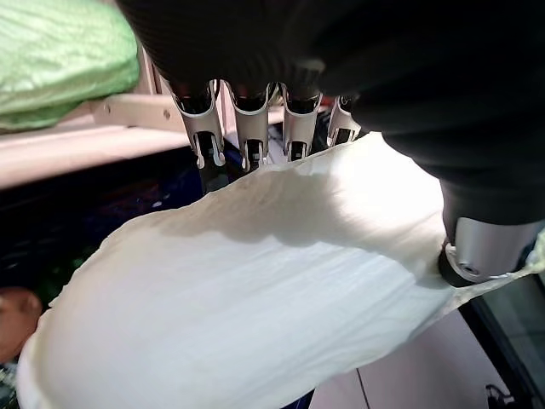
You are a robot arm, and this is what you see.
- What's the range from the camera to the spot at pixel [65, 323]?
- 102 mm.
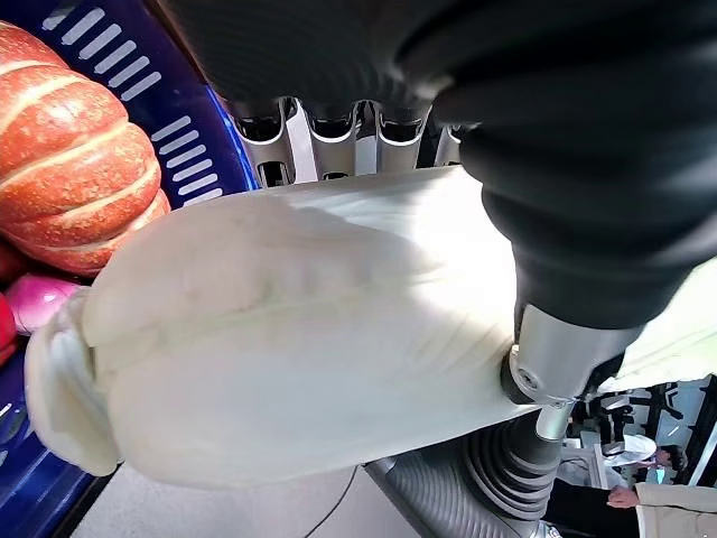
- What's the range from the camera to the spot at pixel [688, 354]?
- 136 mm.
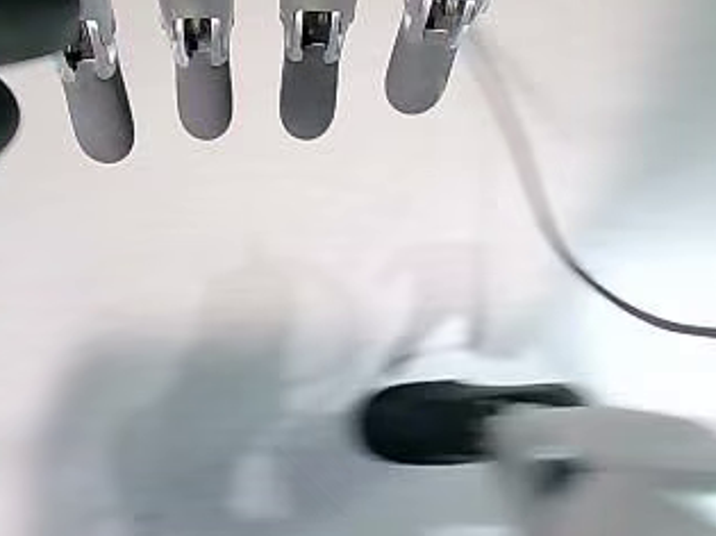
- What's the range from the camera to the spot at pixel [82, 378]?
- 690 mm.
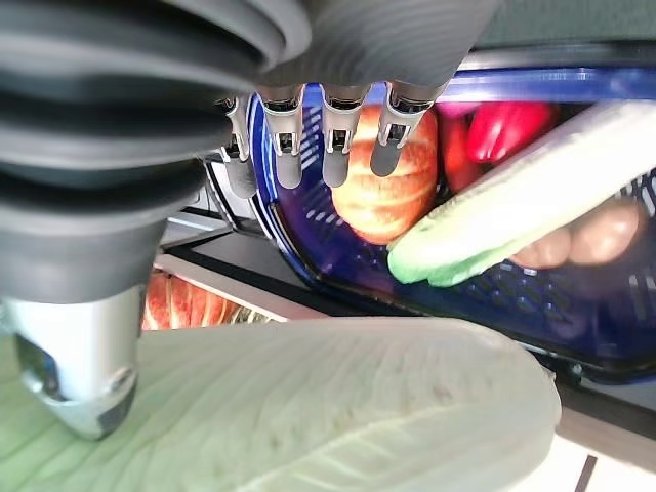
- What's the range from the camera to the spot at pixel [326, 429]?
- 103 mm.
